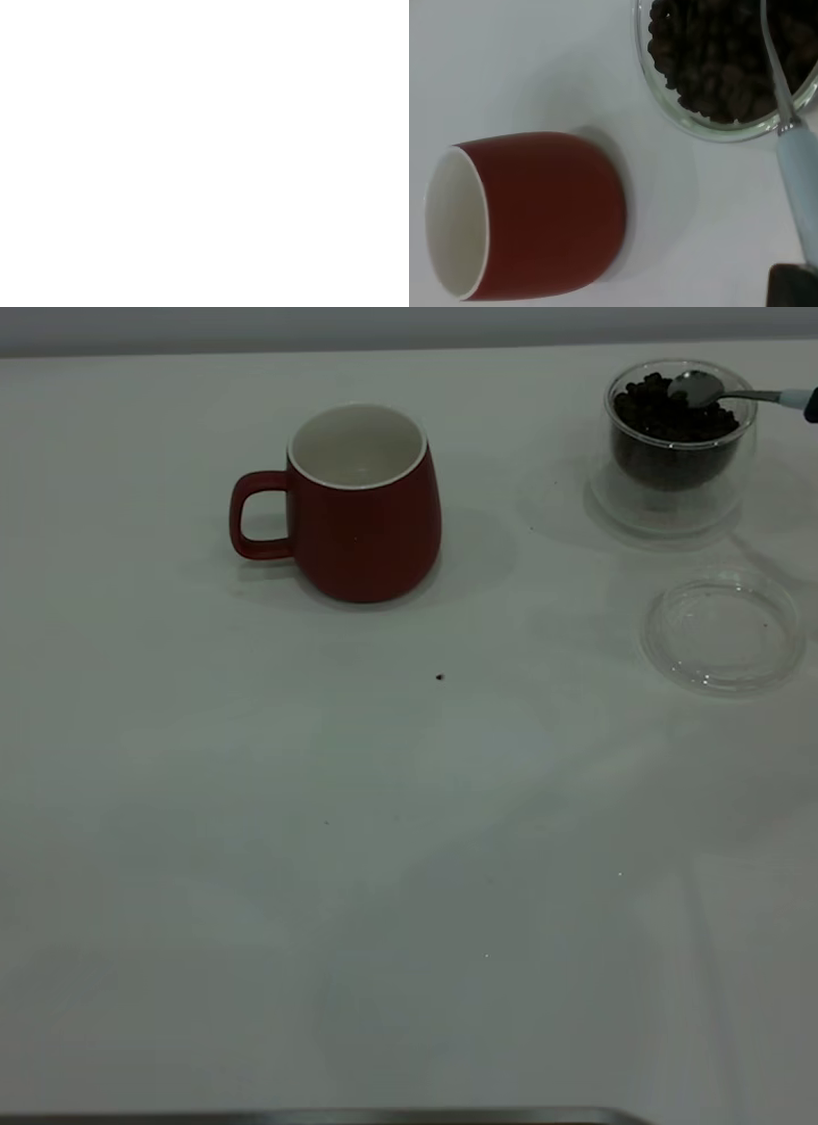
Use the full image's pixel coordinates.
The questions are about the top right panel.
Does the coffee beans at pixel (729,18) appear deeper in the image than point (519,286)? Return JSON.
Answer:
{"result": false}
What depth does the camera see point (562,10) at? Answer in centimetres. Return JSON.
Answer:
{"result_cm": 39.7}
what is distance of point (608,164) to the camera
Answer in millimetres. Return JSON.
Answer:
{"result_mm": 354}
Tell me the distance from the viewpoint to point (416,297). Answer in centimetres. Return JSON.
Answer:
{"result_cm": 57.8}
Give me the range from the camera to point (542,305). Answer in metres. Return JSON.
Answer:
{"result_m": 0.419}
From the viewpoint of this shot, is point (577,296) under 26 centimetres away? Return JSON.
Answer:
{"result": false}
